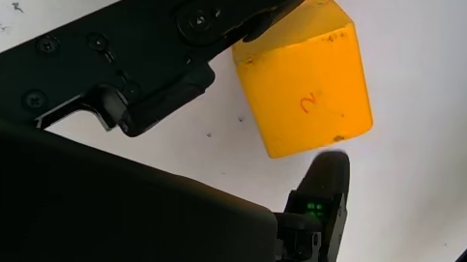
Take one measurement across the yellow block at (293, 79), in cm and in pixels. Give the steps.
Real span ≈ 4.7 cm
Edges: (245, 95), (361, 57)
Span in the image = √((361 - 245)² + (95 - 57)²) = 122 px
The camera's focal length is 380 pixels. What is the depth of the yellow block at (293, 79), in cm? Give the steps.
Depth = focal length × real span / span in the image = 380 × 4.7 / 122 = 14.6 cm
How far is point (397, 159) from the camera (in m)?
0.294
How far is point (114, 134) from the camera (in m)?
0.275
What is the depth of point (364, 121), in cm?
15.9
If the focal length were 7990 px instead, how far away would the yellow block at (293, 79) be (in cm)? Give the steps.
Depth = focal length × real span / span in the image = 7990 × 4.7 / 122 = 307.8 cm
